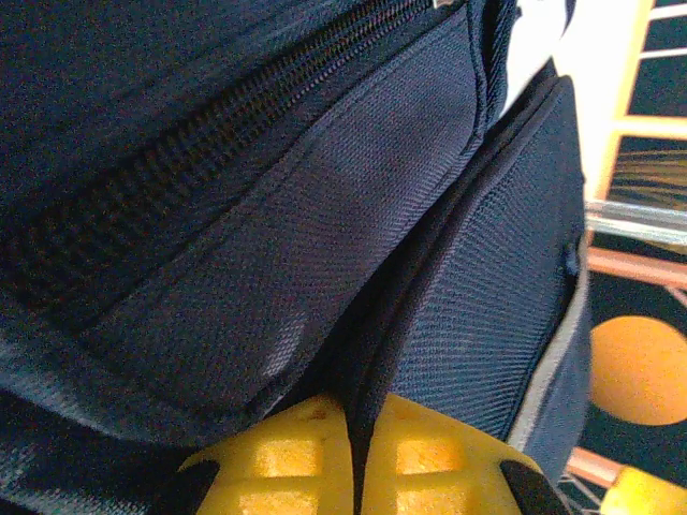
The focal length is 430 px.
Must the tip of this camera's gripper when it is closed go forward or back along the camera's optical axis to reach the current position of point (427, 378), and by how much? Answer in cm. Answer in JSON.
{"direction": "forward", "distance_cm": 2.3}

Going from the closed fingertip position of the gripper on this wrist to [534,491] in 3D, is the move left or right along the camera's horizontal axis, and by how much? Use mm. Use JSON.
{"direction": "right", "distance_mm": 25}

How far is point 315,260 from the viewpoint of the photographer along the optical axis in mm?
85

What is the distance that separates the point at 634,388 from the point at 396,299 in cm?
79.1

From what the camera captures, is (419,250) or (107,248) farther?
(419,250)

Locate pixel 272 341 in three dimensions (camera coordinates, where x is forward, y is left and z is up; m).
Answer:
(0.079, 0.013, -0.015)

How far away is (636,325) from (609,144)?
324 millimetres

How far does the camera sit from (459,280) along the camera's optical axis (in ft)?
0.395

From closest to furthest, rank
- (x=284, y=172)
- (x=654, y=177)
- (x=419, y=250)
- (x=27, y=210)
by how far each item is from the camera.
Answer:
(x=27, y=210) → (x=284, y=172) → (x=419, y=250) → (x=654, y=177)

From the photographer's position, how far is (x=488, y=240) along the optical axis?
129mm

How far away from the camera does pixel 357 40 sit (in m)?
0.091

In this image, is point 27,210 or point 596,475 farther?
point 596,475

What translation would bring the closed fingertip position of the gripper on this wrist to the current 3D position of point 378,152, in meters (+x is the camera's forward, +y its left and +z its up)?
(0.002, -0.007, 0.058)

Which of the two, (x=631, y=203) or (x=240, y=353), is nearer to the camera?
(x=240, y=353)

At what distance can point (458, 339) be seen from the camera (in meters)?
0.126

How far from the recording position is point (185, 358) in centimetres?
6.7

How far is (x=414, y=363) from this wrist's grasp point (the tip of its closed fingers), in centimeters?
2.5

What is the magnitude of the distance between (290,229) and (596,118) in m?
0.643

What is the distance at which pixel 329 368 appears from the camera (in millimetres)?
96

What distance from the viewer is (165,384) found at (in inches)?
2.55

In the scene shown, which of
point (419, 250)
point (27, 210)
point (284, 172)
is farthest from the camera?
point (419, 250)

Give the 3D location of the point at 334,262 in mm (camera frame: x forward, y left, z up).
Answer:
(89, 1, 0)

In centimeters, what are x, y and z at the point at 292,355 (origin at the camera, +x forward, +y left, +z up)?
(8.3, 1.0, -1.9)

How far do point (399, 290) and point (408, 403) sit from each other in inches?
1.09

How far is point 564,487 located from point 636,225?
47.1 cm

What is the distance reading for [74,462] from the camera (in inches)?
2.38
